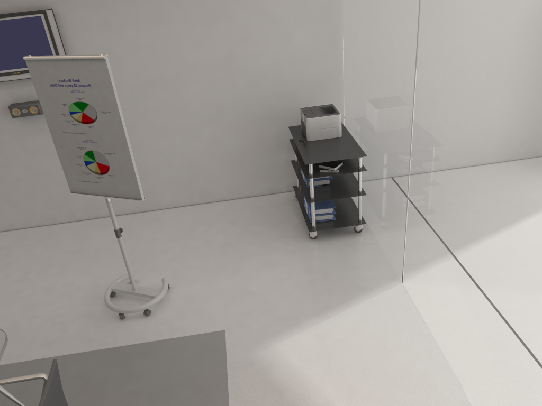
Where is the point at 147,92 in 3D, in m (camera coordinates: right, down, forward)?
(-1.26, -1.13, 4.79)

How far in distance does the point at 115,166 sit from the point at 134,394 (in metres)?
1.60

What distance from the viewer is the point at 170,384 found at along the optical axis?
10.7ft

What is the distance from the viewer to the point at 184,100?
4.87 m

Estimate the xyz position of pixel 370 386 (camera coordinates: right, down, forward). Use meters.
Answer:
(0.66, 1.22, 3.12)

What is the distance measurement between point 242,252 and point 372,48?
220cm

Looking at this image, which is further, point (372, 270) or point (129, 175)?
point (372, 270)

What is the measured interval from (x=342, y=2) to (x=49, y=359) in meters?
4.08

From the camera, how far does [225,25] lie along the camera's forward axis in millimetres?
4564

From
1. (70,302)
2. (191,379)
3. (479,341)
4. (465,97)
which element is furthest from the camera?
(70,302)

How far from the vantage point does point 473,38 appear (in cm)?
232

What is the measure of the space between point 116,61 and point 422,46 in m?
3.01

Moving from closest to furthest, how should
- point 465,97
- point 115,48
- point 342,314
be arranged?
1. point 465,97
2. point 342,314
3. point 115,48

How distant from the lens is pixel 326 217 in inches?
183

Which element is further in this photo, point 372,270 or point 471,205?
point 372,270

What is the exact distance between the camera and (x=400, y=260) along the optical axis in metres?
3.91

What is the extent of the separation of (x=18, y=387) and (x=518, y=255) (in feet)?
11.0

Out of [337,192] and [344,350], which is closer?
[344,350]

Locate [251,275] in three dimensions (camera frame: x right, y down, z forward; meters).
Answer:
(-0.18, 0.65, 4.25)

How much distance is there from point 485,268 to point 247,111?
10.3 feet

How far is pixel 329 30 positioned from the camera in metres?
4.71

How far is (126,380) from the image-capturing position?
3.34 meters

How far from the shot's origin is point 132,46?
456 centimetres
